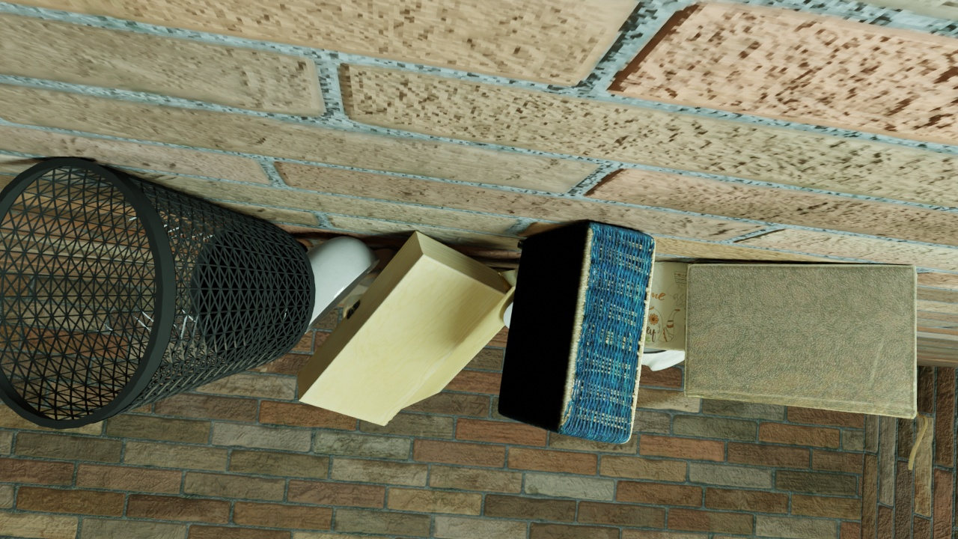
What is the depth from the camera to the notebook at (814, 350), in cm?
68.8
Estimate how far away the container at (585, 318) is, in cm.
64.6
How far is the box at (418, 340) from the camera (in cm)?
85.0
